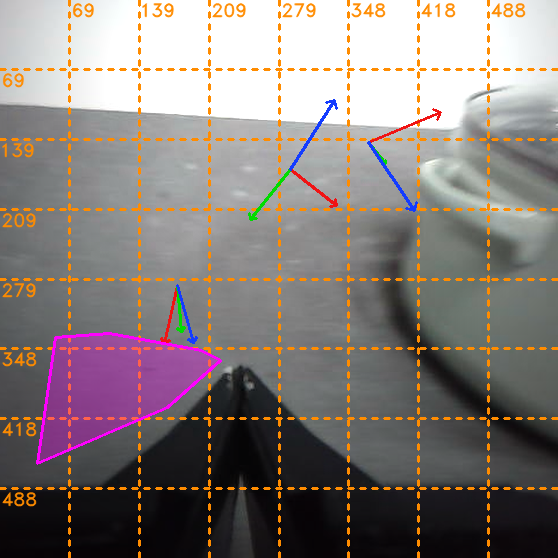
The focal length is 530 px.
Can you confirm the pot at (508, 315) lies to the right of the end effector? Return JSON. {"estimate": true}
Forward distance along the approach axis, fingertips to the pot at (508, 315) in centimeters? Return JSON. {"estimate_cm": 12.4}
